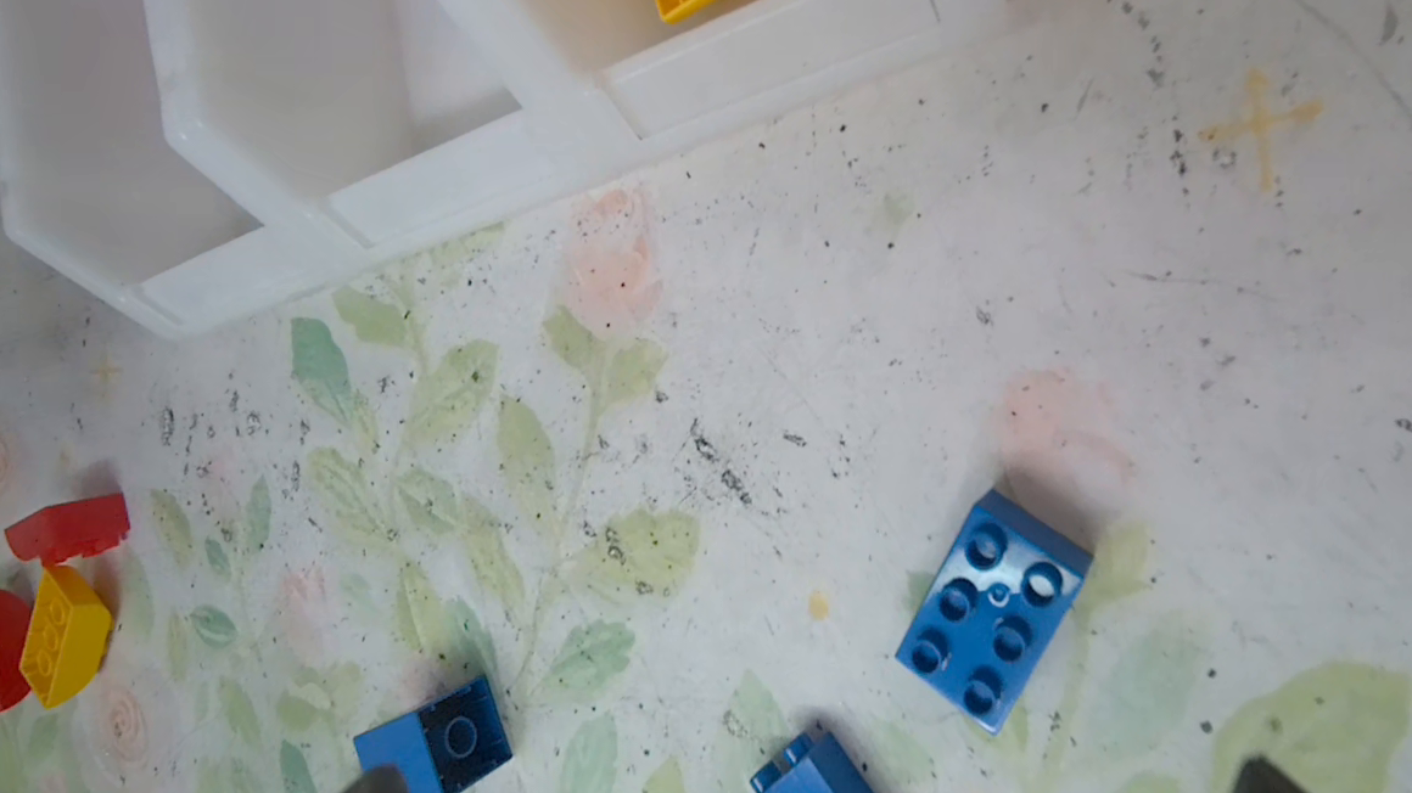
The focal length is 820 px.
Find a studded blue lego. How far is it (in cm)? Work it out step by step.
Location: (1006, 585)
Edge pixels: (943, 693), (1041, 523)
Size in pixels = √((1041 − 943)² + (693 − 523)²) = 196 px
Actual size ≈ 5.0 cm
Depth = focal length × actual size ÷ size in pixels = 820 × 5.0 ÷ 196 = 20.9 cm
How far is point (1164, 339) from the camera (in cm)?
20.8
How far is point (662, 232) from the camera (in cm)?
27.3
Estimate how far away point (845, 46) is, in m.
0.205
